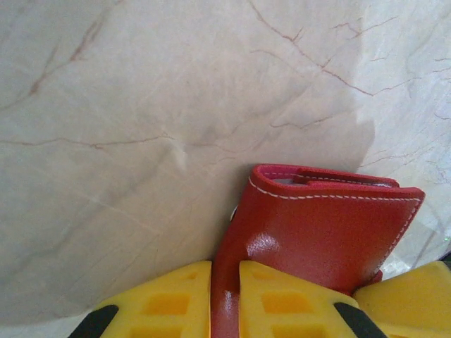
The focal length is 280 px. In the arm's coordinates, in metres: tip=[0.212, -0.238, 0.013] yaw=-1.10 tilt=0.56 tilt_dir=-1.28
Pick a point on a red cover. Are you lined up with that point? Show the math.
Red cover: pixel (326, 228)
Going straight down, the gripper lands at: (223, 274)
Offset right in the image ≈ 0.031 m
Offset up in the image ≈ 0.015 m
Image right, in the arm's axes = (cos(yaw), sin(yaw)) = (cos(-1.10), sin(-1.10)) = (0.454, -0.891)
Image up, in the arm's axes = (-sin(yaw), cos(yaw)) = (0.891, 0.454)
Move = offset right * image right + offset up * image up = 0.031 * (0.454, -0.891) + 0.015 * (0.891, 0.454) = (0.027, -0.021) m
New position = tip + move = (0.212, -0.238) + (0.027, -0.021) = (0.239, -0.259) m
Length of the move = sqrt(0.027^2 + (-0.021)^2) = 0.034 m
Lined up (within 0.02 m)? 0.034 >= 0.02, so no
